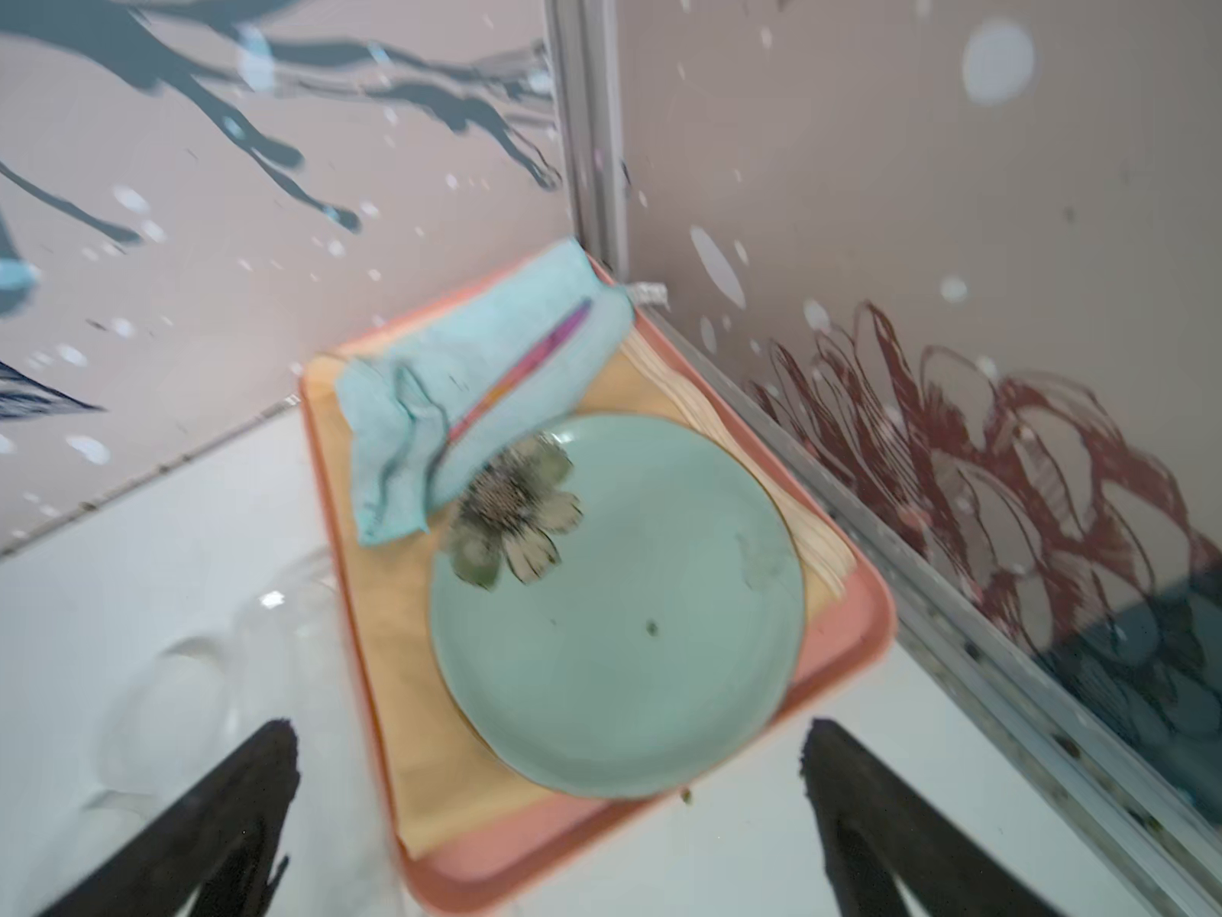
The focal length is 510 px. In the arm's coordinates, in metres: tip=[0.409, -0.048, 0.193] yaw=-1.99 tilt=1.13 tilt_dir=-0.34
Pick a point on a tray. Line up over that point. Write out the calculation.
Tray: pixel (864, 620)
Where the gripper would land: (604, 827)
Error right in the image ≈ 0.138 m
Error up in the image ≈ 0.082 m
Image right, in the arm's axes = (cos(yaw), sin(yaw)) = (cos(-1.99), sin(-1.99)) = (-0.407, -0.913)
Image up, in the arm's axes = (-sin(yaw), cos(yaw)) = (0.913, -0.407)
Move = error right × image right + error up × image up = 0.138 × (-0.407, -0.913) + 0.082 × (0.913, -0.407) = (0.019, -0.159) m
New position = tip + move = (0.409, -0.048) + (0.019, -0.159) = (0.428, -0.207) m
Length of the move = √(0.019² + (-0.159)²) = 0.160 m
Lined up before moving (within 0.02 m)? 0.160 ≥ 0.02, so no
